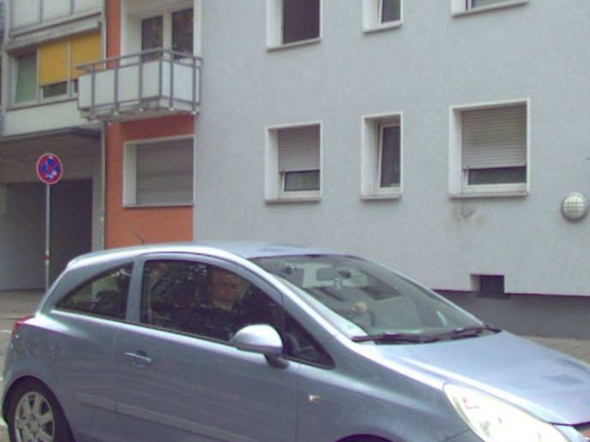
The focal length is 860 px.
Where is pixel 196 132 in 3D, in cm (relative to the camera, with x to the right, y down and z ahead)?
(-194, -169, 1672)

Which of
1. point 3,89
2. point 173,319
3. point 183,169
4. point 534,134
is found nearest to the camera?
point 173,319

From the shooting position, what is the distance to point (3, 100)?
70.0 ft

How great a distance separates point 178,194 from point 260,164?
2.52 metres

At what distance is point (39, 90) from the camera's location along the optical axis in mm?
20545

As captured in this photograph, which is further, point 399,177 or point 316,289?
point 399,177

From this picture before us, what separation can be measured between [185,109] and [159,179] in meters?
1.92

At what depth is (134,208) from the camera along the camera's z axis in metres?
17.9

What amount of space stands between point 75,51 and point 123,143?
120 inches

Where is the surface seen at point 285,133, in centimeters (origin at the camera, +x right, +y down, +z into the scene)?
(-19, -156, 1571)

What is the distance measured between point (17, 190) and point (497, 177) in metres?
14.7

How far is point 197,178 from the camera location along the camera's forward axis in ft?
54.7

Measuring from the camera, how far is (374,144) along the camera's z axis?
14538mm

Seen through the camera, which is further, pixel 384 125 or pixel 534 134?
pixel 384 125

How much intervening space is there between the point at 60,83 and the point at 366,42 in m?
9.05

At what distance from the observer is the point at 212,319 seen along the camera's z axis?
15.3 feet

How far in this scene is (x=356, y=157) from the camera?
14.4m

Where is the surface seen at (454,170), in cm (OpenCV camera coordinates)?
(246, -76, 1338)

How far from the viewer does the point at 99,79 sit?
16921mm

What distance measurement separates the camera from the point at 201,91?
1666 cm

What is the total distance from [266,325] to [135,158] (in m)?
13.9

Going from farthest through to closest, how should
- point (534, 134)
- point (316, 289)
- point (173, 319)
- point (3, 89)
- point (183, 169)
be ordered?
point (3, 89)
point (183, 169)
point (534, 134)
point (173, 319)
point (316, 289)
